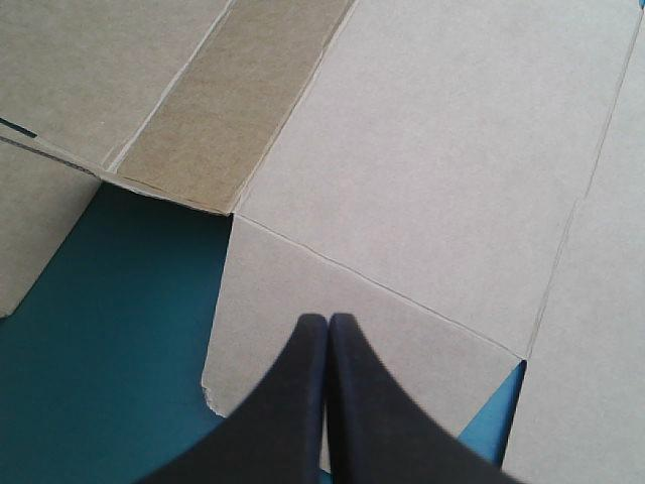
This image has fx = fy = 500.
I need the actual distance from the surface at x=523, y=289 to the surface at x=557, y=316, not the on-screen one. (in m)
Around 0.023 meters.
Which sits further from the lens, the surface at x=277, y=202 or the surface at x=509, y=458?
The surface at x=277, y=202.
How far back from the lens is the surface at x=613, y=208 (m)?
Around 0.313 meters.
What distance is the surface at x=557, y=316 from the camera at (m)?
Around 0.289 meters.
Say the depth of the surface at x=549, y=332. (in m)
Around 0.286 meters.
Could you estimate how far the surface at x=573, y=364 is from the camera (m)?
Around 0.280 meters.
